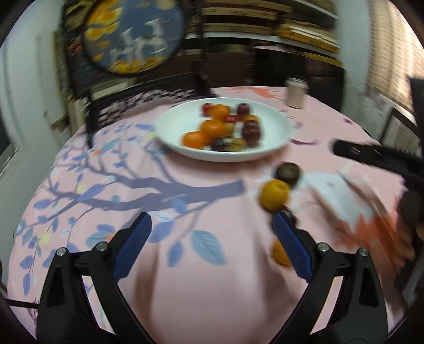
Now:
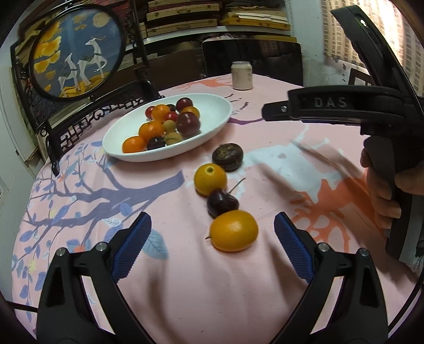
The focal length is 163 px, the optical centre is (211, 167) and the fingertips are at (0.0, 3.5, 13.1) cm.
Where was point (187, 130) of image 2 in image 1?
[251, 139]
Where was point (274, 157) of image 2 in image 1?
[324, 184]
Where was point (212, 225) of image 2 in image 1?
[276, 239]
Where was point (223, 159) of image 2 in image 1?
[287, 178]
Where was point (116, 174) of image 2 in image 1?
[168, 166]
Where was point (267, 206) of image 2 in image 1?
[316, 228]
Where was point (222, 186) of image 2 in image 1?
[286, 203]
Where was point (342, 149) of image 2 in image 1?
[377, 189]
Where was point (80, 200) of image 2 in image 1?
[120, 183]
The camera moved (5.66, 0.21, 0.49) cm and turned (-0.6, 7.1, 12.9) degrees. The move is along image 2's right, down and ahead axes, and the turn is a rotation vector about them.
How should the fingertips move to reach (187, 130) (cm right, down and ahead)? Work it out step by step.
In image 1: (251, 139)
Lens distortion: small
Corrected for the turn = (251, 139) rotated by (0.6, -7.1, -12.9) degrees = (223, 132)
Disparity in x = 223 - 187 = 36 px
Pixels from centre = 223 - 211 = 12 px
Depth = (focal length × move right - pixels from centre × move ahead) / disparity = (163 × 5.66 - 12 × 0.49) / 36 = (922.58 - 5.88) / 36 = 916.7 / 36 = 25.5 cm
Right of the camera ≈ -3.9 cm
Down from the camera ≈ -6.0 cm
From the fingertips = (right, down, depth) - fingertips = (-3.9, -6.0, 25.5) - (0.0, 3.5, 13.1) = (-3.9, -9.5, 12.4) cm
If I closed now, would that point be between the fingertips? no
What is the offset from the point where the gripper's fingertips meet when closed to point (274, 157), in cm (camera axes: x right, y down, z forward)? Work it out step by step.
In image 1: (324, 184)
Lens distortion: too large to triangulate
Estimated depth ≈ 21.5 cm
Right of the camera ≈ 8.8 cm
Down from the camera ≈ -1.4 cm
From the fingertips = (right, down, depth) - fingertips = (8.8, -1.4, 21.5) - (0.0, 3.5, 13.1) = (8.8, -4.9, 8.4) cm
If I closed now, would that point be between the fingertips? no
